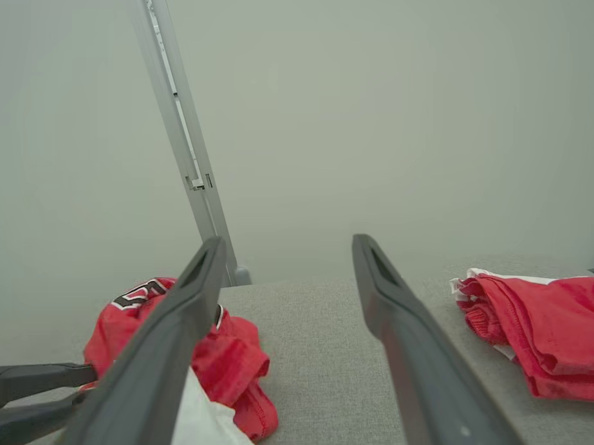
Prompt: How far would I have to move to get from pixel (75, 76) to pixel (32, 321) in a straight line? I need it in millimeters. Number only.
Response: 538

Prompt: please estimate depth for pixel (206, 154)
I need it in millimeters. Number only.
Response: 745

Prompt: Quick one: pixel (521, 361) nearer the lens than pixel (8, 143)? Write 1 for yes and 0 for no.
Response: 1

Prompt: Is the distance from the camera to pixel (32, 321) greater than the distance to pixel (271, 96)? Write 1 for yes and 0 for no.
Response: 0

Prompt: Camera distance of pixel (87, 323)? I need it in millimeters. Number only.
Response: 467

